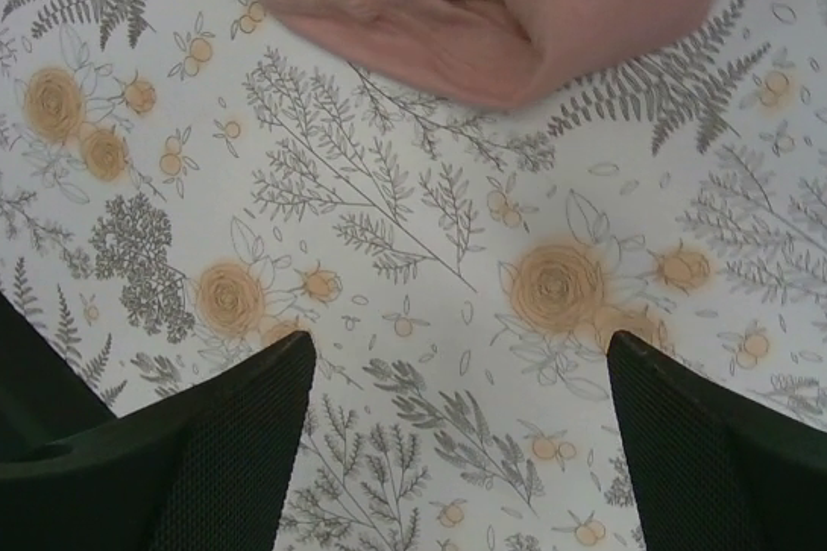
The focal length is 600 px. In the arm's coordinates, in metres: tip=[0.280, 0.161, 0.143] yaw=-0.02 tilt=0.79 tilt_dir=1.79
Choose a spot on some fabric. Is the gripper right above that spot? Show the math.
Fabric: at (483, 2)
Where the gripper would land: (529, 279)
Gap right in the picture: about -0.020 m
Gap up in the picture: about 0.121 m
Picture right, in the arm's axes = (cos(yaw), sin(yaw)) = (cos(-0.02), sin(-0.02)) = (1.000, -0.020)
Picture up, in the arm's axes = (-sin(yaw), cos(yaw)) = (0.020, 1.000)
Move = gap right * picture right + gap up * picture up = -0.020 * (1.000, -0.020) + 0.121 * (0.020, 1.000) = (-0.018, 0.121) m
Target = tip + move = (0.280, 0.161) + (-0.018, 0.121) = (0.262, 0.282) m
Distance to move = sqrt((-0.018)^2 + 0.121^2) = 0.122 m
Lined up (within 0.02 m)? 0.122 >= 0.02, so no
